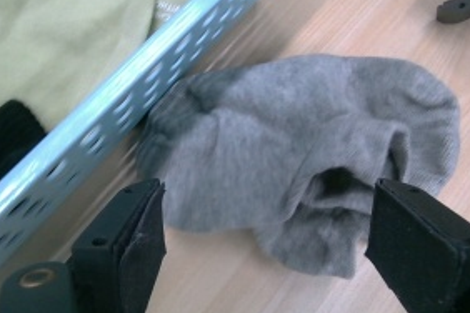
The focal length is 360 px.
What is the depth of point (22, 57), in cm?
15.3
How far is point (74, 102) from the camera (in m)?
0.155
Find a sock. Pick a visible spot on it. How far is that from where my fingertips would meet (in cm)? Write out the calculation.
Where the fingertips would meet: at (262, 205), depth: about 11.4 cm
Sock: at (295, 157), depth: about 15.3 cm
Ahead = object depth - fingertip depth = 15.3 - 11.4 = 3.9 cm
Right of the fingertips: about 1.7 cm
Down from the fingertips: about -1.8 cm
Total distance = sqrt(ahead^2 + right^2 + down^2) = sqrt(3.9^2 + 1.7^2 + (-1.8)^2) = 4.6 cm
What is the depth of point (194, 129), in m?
0.157
